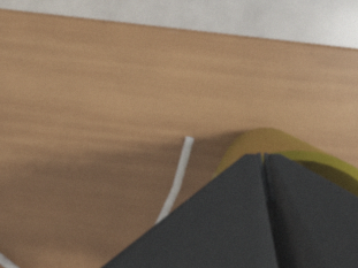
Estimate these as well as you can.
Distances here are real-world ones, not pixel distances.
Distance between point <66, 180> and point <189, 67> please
103 millimetres

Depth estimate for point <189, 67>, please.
232 millimetres

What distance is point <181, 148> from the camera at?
241 millimetres

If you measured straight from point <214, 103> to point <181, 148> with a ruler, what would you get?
34 millimetres

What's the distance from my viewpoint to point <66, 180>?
255 millimetres

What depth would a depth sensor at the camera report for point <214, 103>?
234 millimetres

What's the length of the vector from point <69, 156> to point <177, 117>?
71 millimetres

